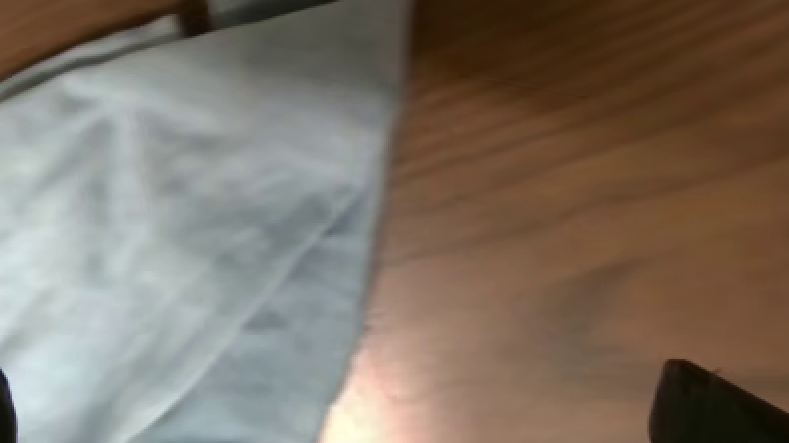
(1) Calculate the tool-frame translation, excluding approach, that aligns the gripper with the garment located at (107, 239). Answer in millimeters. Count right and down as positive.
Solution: -68, 28
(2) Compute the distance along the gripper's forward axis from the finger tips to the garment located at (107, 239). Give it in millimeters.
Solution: 100
